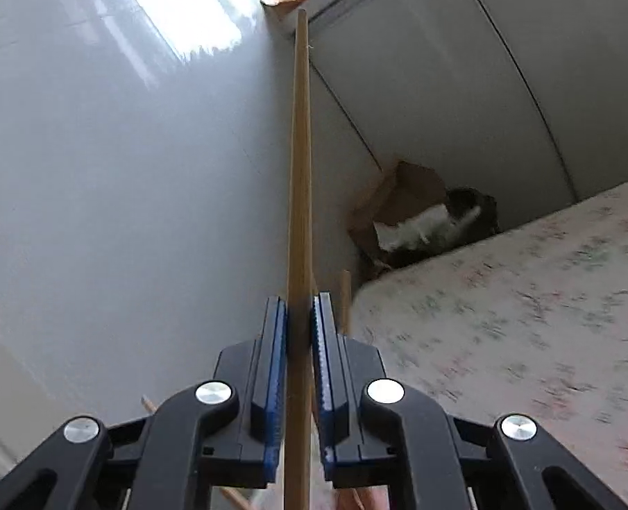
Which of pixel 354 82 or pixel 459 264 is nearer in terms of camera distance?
pixel 459 264

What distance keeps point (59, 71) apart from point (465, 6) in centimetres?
71.8

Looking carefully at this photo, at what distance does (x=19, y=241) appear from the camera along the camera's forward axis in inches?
14.83

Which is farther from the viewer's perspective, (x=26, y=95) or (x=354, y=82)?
(x=354, y=82)

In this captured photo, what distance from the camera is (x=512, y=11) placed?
655mm

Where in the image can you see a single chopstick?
(298,176)

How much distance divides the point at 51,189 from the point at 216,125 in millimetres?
301

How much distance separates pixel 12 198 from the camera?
1.239 ft

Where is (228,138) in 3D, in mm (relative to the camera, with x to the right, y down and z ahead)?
(-136, -185, 657)

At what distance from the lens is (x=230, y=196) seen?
629mm

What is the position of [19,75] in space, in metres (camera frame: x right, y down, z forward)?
(-0.363, -0.209, 0.399)

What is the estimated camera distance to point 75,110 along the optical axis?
18.05 inches

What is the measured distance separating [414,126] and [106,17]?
2.154 feet

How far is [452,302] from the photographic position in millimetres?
475

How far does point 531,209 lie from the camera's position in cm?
87.6

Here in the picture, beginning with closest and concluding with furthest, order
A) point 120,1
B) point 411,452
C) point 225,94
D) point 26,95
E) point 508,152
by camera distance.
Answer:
point 411,452, point 26,95, point 120,1, point 225,94, point 508,152

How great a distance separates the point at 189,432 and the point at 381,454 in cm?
3.4

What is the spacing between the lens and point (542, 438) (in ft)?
0.212
